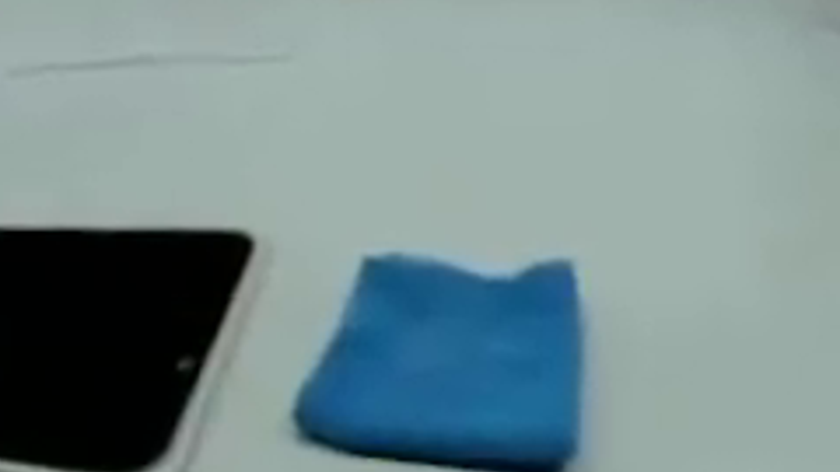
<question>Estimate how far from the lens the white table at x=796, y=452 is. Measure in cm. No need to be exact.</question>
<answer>approx. 23 cm</answer>
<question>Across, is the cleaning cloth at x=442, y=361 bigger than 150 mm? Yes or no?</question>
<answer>no</answer>
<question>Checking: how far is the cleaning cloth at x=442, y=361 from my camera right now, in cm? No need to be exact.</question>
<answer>approx. 27 cm</answer>
